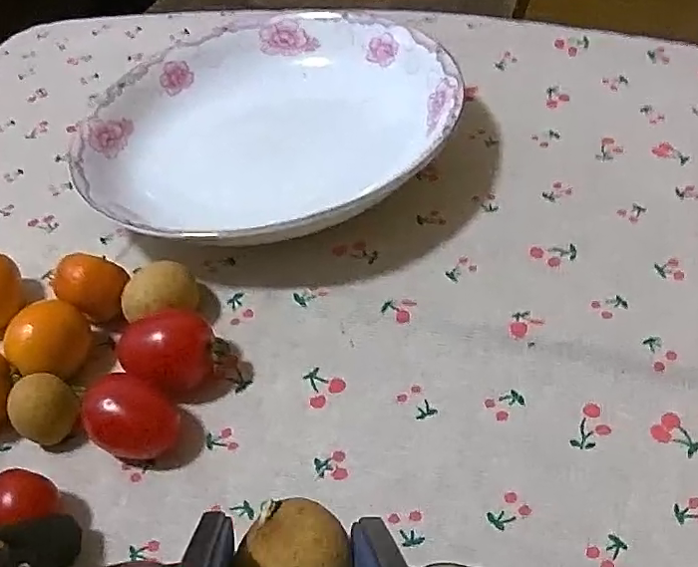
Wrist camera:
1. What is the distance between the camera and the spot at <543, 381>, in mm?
Approximately 255 mm.
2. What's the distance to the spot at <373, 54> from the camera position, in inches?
Approximately 15.2 in.
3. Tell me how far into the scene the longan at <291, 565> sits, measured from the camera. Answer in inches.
Approximately 4.8 in.
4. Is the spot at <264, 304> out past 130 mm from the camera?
Yes.
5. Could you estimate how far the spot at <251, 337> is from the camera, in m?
Approximately 0.287 m.
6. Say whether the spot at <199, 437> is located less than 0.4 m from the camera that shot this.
Yes.
